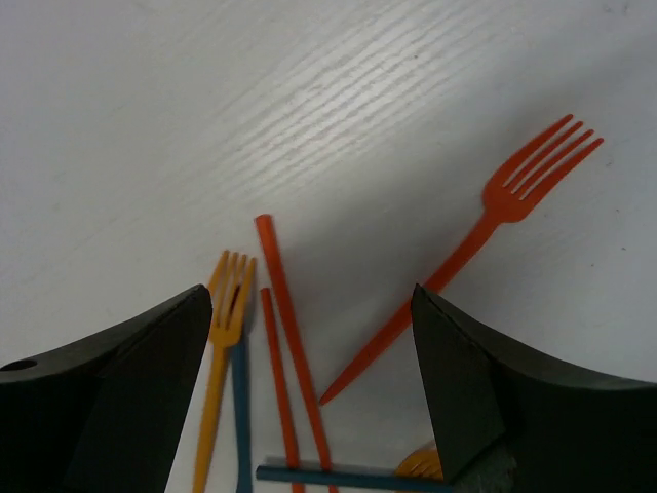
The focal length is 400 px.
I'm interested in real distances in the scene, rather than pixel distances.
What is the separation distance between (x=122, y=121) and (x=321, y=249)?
0.133 meters

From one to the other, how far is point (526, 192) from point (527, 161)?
0.014 meters

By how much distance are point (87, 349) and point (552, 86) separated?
0.200 metres

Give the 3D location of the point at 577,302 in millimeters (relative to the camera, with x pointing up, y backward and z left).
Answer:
(-24, -196, -122)

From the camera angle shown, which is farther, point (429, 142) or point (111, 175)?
point (111, 175)

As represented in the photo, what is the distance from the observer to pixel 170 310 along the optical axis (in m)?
0.114

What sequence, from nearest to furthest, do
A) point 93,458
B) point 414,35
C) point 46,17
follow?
point 93,458, point 414,35, point 46,17

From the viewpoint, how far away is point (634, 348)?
195 millimetres

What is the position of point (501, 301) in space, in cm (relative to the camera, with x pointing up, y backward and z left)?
(-2.5, -20.3, -8.8)

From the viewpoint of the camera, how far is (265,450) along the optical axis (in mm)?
257

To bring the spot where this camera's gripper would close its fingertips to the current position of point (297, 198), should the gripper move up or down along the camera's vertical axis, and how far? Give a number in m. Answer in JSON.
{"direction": "up", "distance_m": 0.045}

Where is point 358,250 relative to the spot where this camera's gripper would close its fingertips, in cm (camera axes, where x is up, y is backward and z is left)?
(1.8, -6.3, -2.2)

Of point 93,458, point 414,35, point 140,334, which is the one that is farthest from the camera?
point 414,35

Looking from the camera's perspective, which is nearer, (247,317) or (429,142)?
(429,142)

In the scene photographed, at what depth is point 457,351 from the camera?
3.89 inches

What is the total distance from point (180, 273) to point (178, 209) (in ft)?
0.127

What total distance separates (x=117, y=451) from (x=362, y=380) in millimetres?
163

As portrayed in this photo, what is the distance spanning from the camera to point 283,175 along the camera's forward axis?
0.693ft

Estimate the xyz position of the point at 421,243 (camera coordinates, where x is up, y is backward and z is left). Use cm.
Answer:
(0.4, -20.5, -4.7)

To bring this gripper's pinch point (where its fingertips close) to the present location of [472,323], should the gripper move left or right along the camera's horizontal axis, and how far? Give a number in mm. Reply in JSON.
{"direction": "right", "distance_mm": 45}

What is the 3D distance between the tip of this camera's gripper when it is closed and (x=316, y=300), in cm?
7.6

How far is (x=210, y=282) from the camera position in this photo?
0.231m

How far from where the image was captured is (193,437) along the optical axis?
0.267 metres

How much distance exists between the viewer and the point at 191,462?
272 millimetres

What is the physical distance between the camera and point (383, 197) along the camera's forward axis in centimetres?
20.4

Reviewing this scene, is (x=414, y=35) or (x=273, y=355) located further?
(x=273, y=355)

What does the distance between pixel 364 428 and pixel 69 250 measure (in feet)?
0.702
